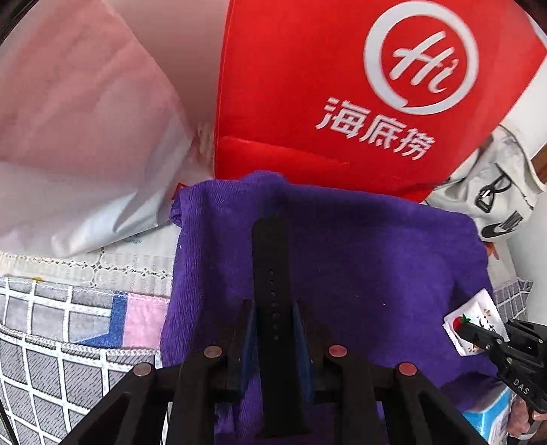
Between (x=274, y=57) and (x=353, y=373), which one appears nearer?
(x=353, y=373)

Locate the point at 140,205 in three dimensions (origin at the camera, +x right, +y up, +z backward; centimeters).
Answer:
(-8.5, 1.3, -13.1)

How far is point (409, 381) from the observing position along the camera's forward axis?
0.054 metres

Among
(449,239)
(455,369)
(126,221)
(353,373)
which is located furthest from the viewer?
(449,239)

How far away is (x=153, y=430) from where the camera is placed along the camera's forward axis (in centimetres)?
4.2

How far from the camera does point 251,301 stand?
4.52 inches

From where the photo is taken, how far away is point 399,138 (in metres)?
0.147

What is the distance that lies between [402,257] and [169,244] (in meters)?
0.210

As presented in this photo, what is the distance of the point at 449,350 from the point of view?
0.527 ft

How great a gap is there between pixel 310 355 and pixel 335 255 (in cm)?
11.8

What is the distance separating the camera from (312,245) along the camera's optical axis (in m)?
0.181

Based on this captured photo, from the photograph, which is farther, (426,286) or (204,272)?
(426,286)

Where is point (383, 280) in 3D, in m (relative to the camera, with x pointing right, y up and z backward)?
(0.097, -0.049, -0.184)

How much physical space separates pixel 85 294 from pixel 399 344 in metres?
0.253

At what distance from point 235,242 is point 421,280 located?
0.185 m

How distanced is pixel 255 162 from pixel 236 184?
0.032 meters

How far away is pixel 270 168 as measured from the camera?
17.8 cm

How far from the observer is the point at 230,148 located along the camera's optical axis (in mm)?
164

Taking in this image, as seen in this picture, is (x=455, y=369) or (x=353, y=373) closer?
(x=353, y=373)

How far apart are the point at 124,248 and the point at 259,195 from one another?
0.354 ft

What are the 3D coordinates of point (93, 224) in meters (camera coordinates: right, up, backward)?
(-0.109, 0.002, -0.109)

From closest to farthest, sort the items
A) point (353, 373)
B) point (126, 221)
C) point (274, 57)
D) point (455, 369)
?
point (353, 373)
point (274, 57)
point (126, 221)
point (455, 369)

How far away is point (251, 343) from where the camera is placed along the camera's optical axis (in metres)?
0.090
